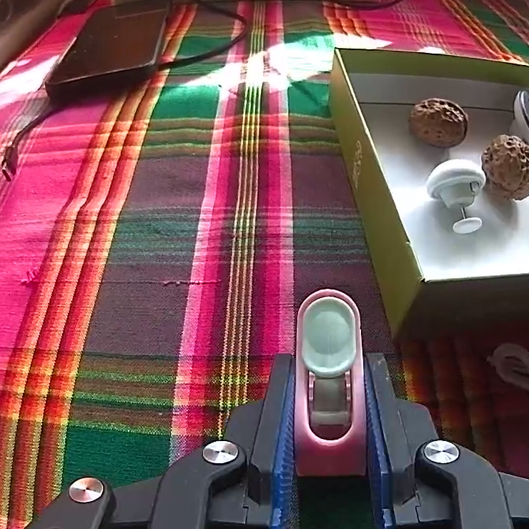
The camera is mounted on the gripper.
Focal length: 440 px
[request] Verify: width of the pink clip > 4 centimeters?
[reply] nope
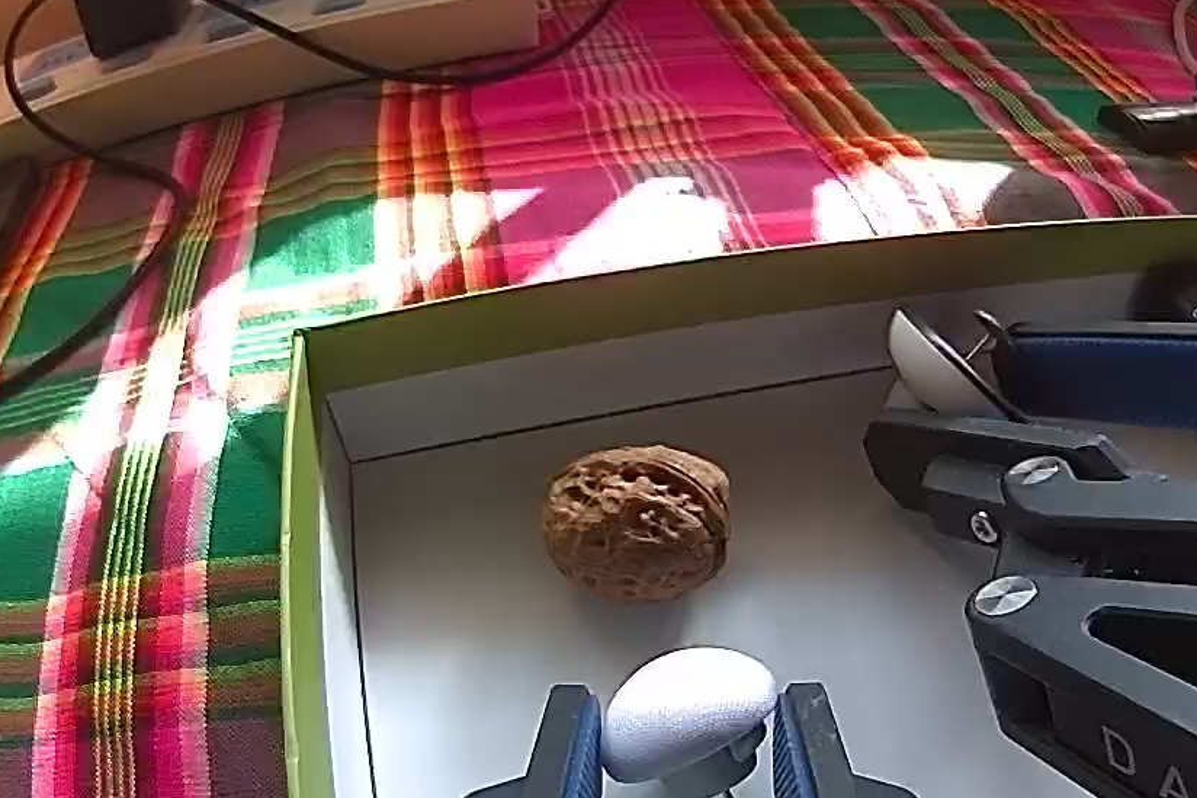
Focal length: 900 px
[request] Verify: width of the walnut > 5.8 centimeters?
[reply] nope
